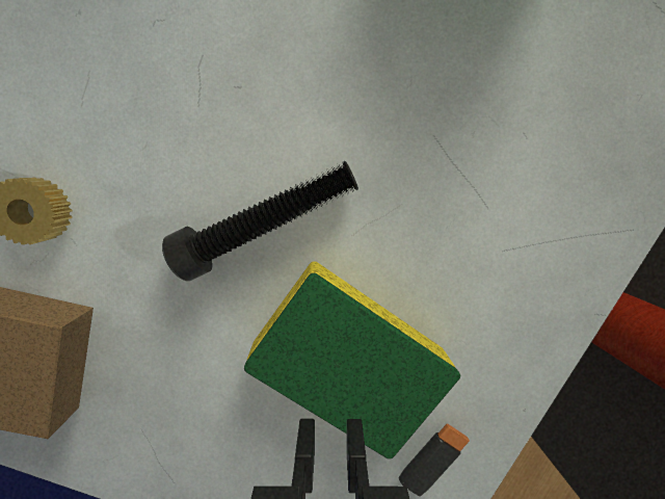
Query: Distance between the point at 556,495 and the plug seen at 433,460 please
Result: 57.1in
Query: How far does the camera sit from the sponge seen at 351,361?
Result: 7.4in
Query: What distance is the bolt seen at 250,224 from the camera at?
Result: 7.2in
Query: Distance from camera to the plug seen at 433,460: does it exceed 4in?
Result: Yes
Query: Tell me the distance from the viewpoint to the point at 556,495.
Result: 51.0in
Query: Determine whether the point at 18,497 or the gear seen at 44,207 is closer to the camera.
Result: The gear seen at 44,207
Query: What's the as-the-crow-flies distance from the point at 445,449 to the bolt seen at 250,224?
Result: 6.6in
